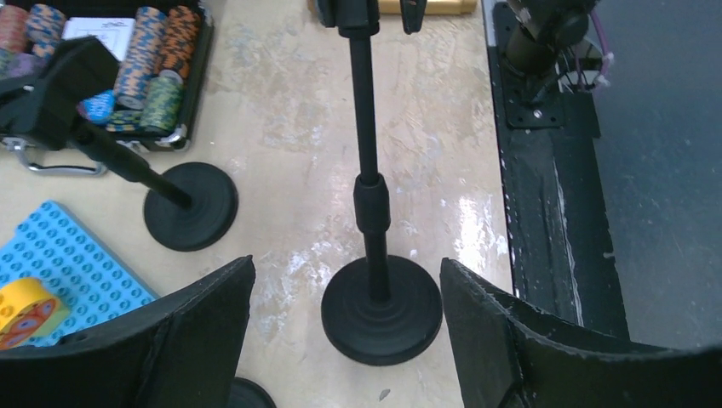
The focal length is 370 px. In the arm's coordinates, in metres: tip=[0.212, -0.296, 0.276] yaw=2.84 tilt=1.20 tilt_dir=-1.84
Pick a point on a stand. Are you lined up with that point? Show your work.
Stand: pixel (382, 297)
Spot straight below the gripper: (369, 307)
Error right in the picture: about 0.012 m
Error up in the picture: about 0.007 m
Picture right, in the arm's axes = (cos(yaw), sin(yaw)) = (cos(2.84), sin(2.84)) = (-0.955, 0.297)
Picture up, in the arm's axes = (-sin(yaw), cos(yaw)) = (-0.297, -0.955)
Move = error right * picture right + error up * picture up = 0.012 * (-0.955, 0.297) + 0.007 * (-0.297, -0.955) = (-0.014, -0.003) m
Goal = tip + move = (0.212, -0.296) + (-0.014, -0.003) = (0.198, -0.299) m
Length of the move = sqrt((-0.014)^2 + (-0.003)^2) = 0.014 m
Lined up (within 0.02 m)? 0.014 < 0.02, so yes
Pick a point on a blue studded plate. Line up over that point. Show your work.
Blue studded plate: pixel (54, 252)
Spot straight below the gripper: (369, 307)
Error right in the picture: about -0.358 m
Error up in the picture: about 0.061 m
Picture right, in the arm's axes = (cos(yaw), sin(yaw)) = (cos(2.84), sin(2.84)) = (-0.955, 0.297)
Picture up, in the arm's axes = (-sin(yaw), cos(yaw)) = (-0.297, -0.955)
Move = error right * picture right + error up * picture up = -0.358 * (-0.955, 0.297) + 0.061 * (-0.297, -0.955) = (0.324, -0.165) m
Goal = tip + move = (0.212, -0.296) + (0.324, -0.165) = (0.536, -0.461) m
Length of the move = sqrt(0.324^2 + (-0.165)^2) = 0.364 m
Lined up to begin with (within 0.02 m)? 0.364 >= 0.02, so no
